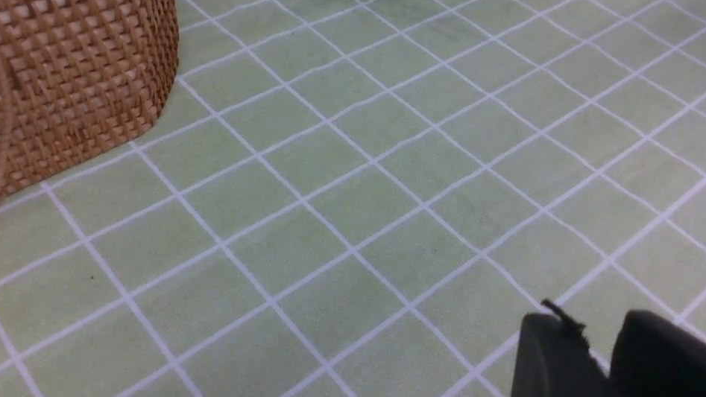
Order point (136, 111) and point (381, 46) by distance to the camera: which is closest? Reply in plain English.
The closer one is point (136, 111).
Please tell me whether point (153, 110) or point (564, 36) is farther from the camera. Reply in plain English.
Point (564, 36) is farther.
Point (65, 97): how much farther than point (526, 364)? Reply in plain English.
I'd say 197 millimeters.
